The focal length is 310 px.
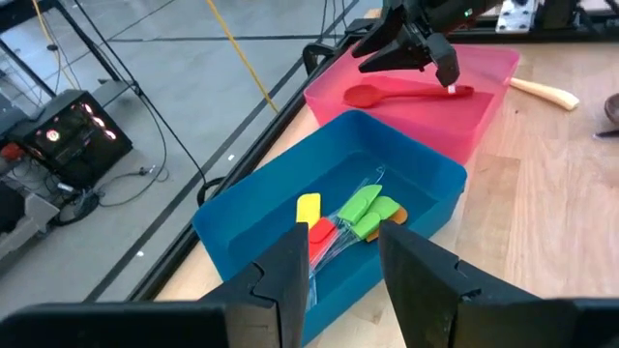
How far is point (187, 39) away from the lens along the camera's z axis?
3.66 metres

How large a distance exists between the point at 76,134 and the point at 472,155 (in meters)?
2.39

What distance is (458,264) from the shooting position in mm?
72

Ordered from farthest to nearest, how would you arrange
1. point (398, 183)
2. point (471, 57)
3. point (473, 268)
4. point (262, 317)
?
1. point (471, 57)
2. point (398, 183)
3. point (473, 268)
4. point (262, 317)

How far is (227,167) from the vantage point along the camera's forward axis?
1.86m

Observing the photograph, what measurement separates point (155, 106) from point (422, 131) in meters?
2.77

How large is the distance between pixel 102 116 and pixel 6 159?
0.61m

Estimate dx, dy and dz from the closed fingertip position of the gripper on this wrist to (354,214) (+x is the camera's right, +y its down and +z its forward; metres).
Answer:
(0.037, 0.022, 0.242)

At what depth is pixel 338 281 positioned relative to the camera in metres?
0.33

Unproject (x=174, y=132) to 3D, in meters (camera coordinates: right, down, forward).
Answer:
(-1.009, -0.327, 2.291)

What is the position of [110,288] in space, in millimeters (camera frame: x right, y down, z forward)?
(-953, 526, 1468)

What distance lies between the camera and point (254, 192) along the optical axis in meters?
0.40

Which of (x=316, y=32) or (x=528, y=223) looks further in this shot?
(x=316, y=32)

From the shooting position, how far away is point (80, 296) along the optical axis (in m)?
1.48

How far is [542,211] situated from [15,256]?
97.94 inches

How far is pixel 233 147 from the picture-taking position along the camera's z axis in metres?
1.99

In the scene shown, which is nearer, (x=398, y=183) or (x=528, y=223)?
(x=528, y=223)

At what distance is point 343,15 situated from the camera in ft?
10.16

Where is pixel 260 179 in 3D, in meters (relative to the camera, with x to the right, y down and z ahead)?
(-0.064, 0.002, 0.391)

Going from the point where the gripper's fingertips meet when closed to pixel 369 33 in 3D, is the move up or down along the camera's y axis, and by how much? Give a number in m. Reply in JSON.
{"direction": "up", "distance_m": 0.208}

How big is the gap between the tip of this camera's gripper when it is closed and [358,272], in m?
0.19

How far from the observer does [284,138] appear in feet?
1.72

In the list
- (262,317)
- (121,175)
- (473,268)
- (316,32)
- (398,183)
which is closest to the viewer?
(262,317)

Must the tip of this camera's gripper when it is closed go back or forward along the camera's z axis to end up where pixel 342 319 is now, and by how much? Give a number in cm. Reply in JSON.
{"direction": "forward", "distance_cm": 19.8}

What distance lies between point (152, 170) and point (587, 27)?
2155mm

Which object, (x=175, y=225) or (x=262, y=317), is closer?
(x=262, y=317)

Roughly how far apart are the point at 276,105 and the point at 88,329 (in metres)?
2.26
